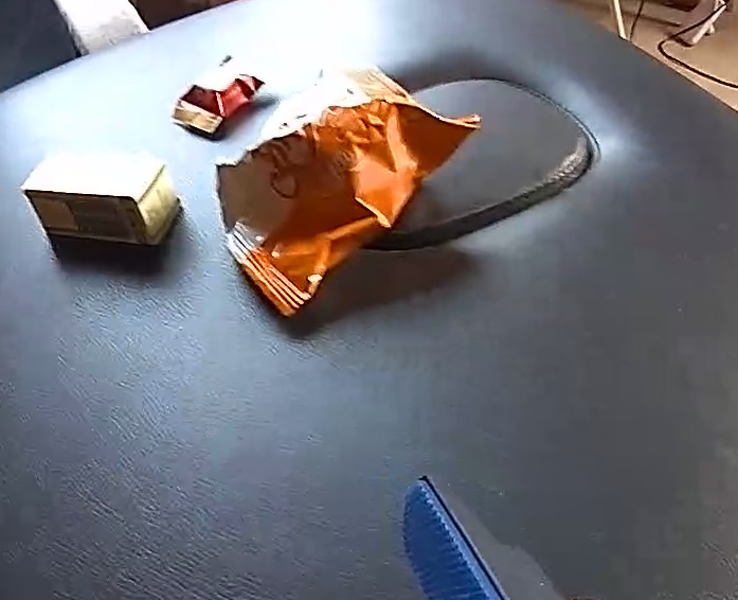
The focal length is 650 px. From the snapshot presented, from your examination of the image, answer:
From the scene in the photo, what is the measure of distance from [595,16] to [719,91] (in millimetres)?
400

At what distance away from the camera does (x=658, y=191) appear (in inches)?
12.00

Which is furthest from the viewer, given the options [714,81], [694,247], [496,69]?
[714,81]

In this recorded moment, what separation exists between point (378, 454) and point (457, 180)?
0.496 ft

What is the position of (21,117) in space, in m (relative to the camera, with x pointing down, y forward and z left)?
(-0.135, 0.407, 0.243)

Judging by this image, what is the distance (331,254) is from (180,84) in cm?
22.0

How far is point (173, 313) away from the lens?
0.891 ft

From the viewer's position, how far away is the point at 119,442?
0.751 feet

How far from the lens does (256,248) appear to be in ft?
0.896

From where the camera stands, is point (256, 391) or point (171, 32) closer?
point (256, 391)

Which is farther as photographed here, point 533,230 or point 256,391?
point 533,230

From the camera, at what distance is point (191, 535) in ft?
0.667

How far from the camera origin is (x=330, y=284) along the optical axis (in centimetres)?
27.8

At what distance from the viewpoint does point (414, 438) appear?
226 mm

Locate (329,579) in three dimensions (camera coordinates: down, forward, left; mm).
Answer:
(87, 192, 9)

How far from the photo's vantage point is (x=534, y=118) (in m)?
0.350

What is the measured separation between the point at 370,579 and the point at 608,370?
0.117m

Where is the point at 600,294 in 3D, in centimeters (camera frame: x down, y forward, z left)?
(-0.2, 26.3, -9.9)

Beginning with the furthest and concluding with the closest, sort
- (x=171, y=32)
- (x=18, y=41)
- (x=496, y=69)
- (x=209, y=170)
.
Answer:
1. (x=18, y=41)
2. (x=171, y=32)
3. (x=496, y=69)
4. (x=209, y=170)

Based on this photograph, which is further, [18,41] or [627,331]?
[18,41]

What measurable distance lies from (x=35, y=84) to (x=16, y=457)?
1.126 feet

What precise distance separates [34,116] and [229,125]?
0.161m

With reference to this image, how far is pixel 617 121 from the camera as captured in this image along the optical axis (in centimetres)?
34.7
